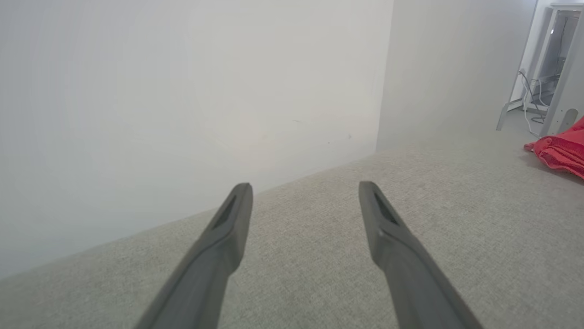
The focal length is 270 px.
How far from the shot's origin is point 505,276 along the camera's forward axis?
0.190 metres

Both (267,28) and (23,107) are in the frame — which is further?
(267,28)

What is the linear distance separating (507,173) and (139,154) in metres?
0.509

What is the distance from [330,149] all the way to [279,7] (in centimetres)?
31.2

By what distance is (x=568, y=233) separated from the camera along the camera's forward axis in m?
0.224

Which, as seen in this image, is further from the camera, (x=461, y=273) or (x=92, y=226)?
(x=92, y=226)

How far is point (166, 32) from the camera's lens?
35.7 cm

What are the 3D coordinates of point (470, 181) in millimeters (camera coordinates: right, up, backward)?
(214, -20, -307)

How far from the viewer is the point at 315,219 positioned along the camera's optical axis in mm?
265

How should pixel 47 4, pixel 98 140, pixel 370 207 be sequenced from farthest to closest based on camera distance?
pixel 98 140
pixel 47 4
pixel 370 207

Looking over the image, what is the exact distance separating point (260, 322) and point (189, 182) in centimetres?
33.2

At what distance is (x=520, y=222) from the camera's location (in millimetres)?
239

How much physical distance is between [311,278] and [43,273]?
0.230m

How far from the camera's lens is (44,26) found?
0.945 ft

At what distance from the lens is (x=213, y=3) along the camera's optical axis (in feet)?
1.218

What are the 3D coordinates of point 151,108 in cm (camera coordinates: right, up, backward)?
(-20.3, 8.2, -39.1)

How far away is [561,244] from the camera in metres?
0.213

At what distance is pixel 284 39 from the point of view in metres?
0.452

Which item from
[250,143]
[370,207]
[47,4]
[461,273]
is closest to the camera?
[370,207]

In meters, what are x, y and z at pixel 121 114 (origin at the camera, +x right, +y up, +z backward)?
(-0.236, 0.069, -0.375)

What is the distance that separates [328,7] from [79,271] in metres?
0.513

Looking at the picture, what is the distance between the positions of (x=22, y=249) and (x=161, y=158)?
0.676ft
